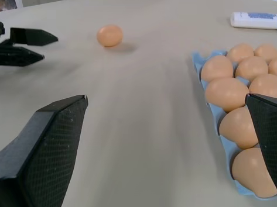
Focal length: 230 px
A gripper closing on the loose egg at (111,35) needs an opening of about 1.9 in.
